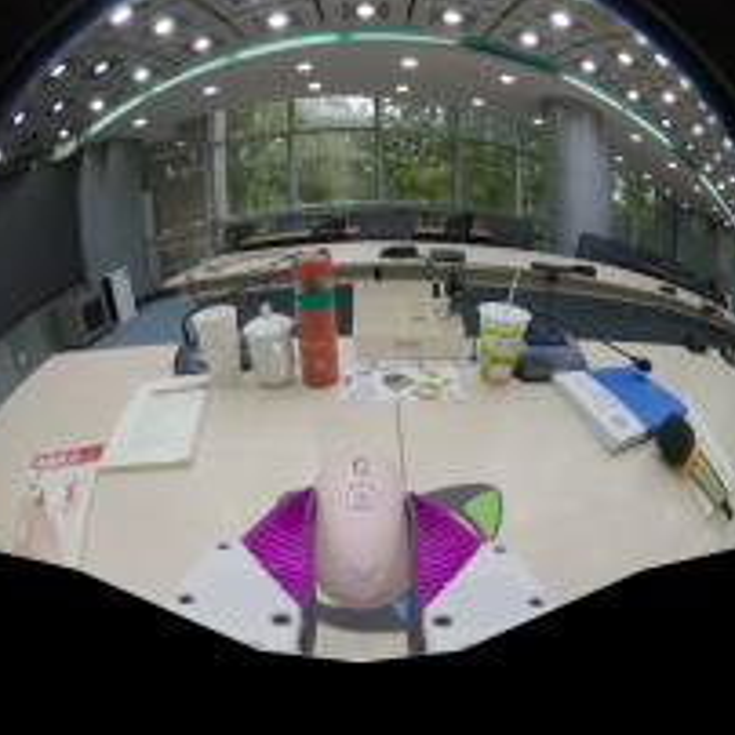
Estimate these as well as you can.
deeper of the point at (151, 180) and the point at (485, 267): the point at (151, 180)
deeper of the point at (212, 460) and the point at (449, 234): the point at (449, 234)
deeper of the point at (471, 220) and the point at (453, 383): the point at (471, 220)
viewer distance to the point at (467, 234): 9.0 feet
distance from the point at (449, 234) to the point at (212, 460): 9.4 feet
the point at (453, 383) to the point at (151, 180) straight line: 19.5 feet
